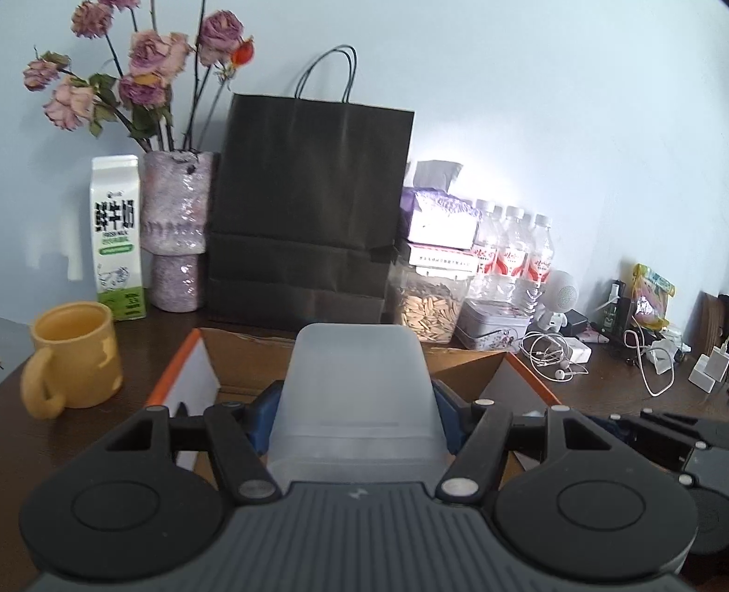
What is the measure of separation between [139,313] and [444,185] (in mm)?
477

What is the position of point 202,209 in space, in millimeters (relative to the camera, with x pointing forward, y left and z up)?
(443, 229, 124)

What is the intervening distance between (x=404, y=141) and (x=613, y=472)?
442mm

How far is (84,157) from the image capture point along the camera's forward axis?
0.471 m

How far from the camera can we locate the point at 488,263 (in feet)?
1.865

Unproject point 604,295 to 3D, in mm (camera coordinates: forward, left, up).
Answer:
(679, -567, 5)

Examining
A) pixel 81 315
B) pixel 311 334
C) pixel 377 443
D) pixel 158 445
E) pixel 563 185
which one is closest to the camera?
pixel 158 445

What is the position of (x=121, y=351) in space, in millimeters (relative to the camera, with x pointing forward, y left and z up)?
(354, 303, -69)

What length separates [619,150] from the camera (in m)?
0.566

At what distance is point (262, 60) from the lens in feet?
1.509

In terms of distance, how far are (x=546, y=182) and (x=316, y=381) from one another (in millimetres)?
637

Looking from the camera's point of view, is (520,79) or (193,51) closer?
(193,51)

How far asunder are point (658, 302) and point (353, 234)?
80.7cm

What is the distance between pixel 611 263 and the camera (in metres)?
0.654

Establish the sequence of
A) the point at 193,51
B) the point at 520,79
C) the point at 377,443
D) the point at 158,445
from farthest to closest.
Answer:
1. the point at 520,79
2. the point at 193,51
3. the point at 377,443
4. the point at 158,445

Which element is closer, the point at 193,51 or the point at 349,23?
the point at 193,51

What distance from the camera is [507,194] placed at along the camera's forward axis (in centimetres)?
58.1

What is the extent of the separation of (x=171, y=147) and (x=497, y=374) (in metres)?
0.508

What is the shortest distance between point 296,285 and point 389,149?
22.7cm

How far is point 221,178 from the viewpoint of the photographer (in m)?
0.428

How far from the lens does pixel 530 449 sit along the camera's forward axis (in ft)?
0.286

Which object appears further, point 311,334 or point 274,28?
point 274,28

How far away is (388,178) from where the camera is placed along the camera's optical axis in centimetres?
44.3
